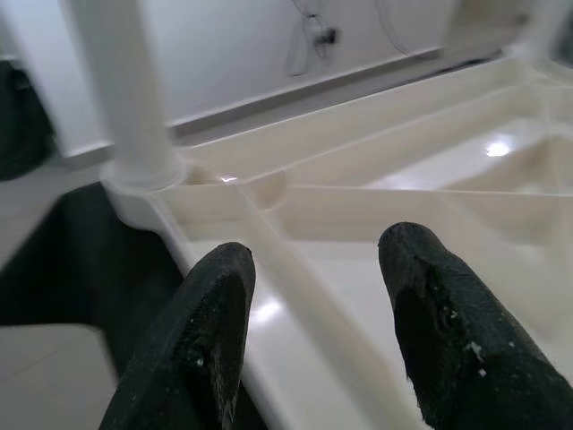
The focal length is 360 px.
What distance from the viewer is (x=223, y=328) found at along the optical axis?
70mm

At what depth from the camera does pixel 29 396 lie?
0.812m

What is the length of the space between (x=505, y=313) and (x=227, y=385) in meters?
0.052

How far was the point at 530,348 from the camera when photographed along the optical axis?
58mm

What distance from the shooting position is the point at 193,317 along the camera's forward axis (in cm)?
6.6

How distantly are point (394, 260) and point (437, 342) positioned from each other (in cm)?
2.4

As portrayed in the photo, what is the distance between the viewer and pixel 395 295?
85 millimetres

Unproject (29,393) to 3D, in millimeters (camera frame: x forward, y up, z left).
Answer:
(814, -408, 565)

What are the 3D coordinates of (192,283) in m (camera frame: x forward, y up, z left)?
(0.075, -0.015, 0.019)

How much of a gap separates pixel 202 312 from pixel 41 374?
1.005 metres

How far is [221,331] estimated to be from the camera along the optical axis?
69mm

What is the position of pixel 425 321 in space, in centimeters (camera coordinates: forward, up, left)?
(6.9, -2.1, -2.7)

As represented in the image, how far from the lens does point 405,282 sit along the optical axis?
7.9cm

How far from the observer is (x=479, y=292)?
0.215 ft

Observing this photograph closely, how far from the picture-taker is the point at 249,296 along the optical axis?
9.3cm

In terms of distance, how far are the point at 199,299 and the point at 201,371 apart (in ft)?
0.045

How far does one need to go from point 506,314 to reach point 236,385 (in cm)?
5.5
